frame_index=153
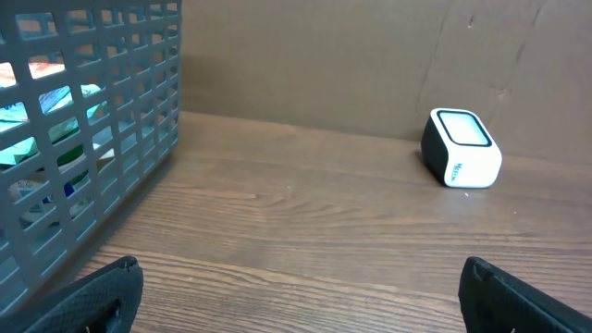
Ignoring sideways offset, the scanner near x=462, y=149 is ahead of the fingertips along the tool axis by 35cm.
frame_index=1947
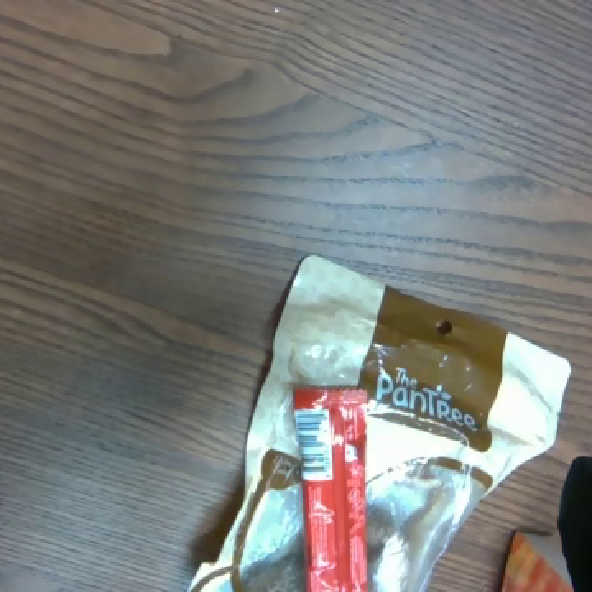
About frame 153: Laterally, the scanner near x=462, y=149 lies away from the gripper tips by 25cm to the right.
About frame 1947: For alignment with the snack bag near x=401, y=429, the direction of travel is right.
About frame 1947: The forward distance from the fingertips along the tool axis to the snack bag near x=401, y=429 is 12cm.
